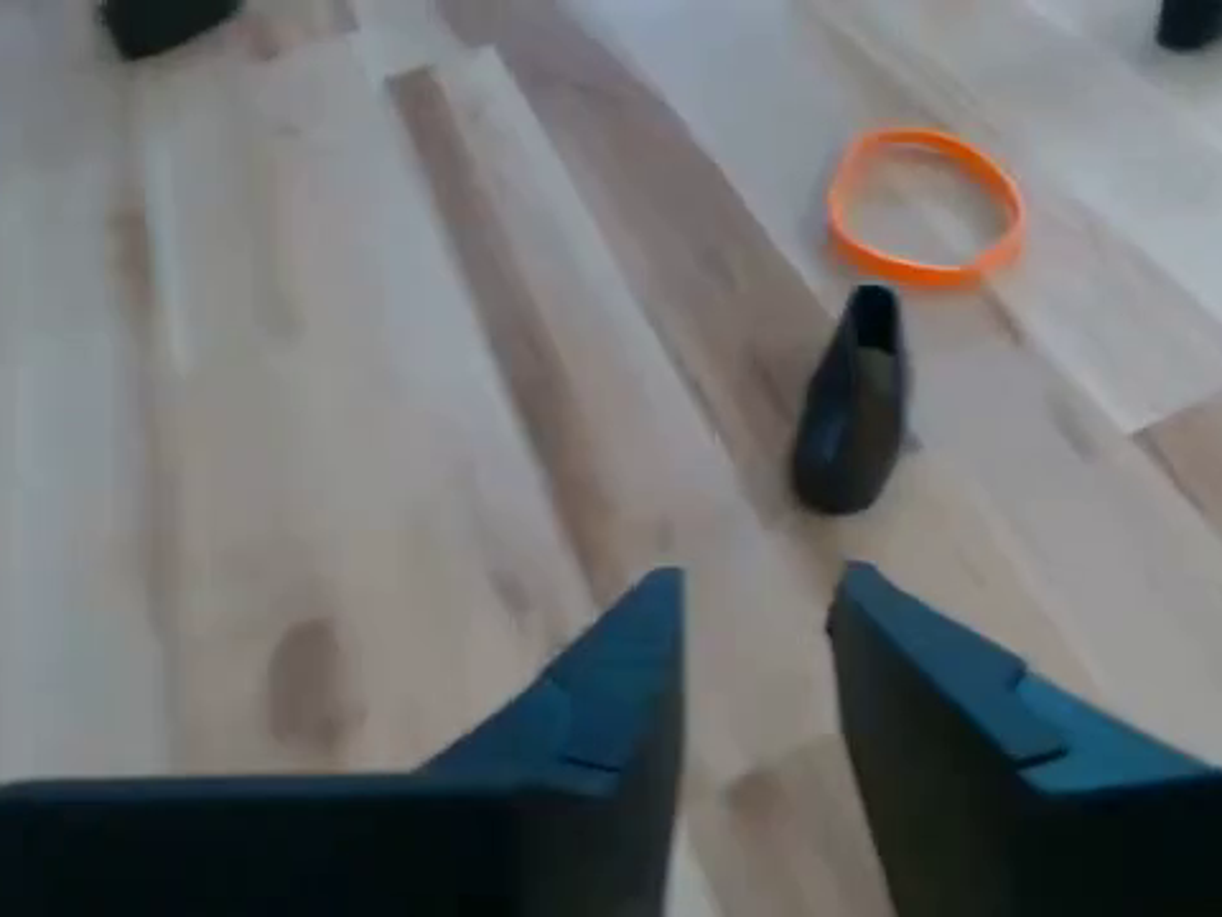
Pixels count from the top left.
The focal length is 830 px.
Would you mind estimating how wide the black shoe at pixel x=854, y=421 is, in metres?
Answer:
0.024 metres
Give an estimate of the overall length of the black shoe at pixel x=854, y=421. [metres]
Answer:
0.057 metres
